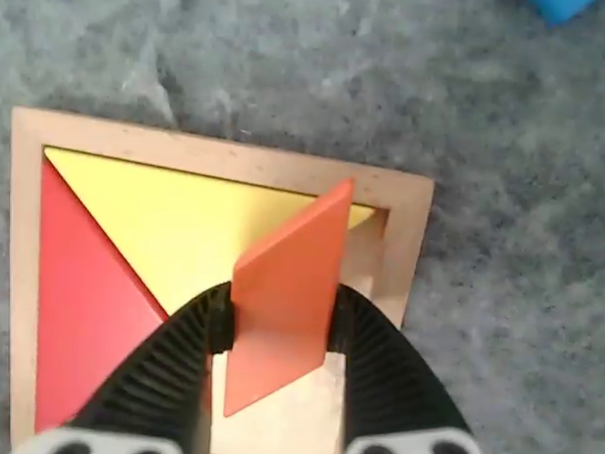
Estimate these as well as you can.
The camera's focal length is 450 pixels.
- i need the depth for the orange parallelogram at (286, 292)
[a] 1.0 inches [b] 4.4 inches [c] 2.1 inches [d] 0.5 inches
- [b] 4.4 inches
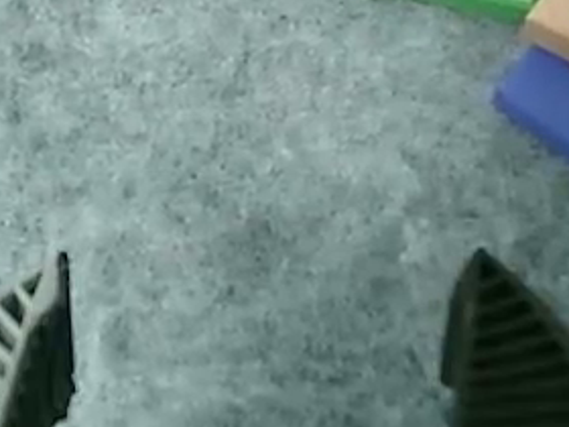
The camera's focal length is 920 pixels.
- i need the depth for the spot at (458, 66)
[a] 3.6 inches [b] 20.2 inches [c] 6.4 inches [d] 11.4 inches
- [c] 6.4 inches
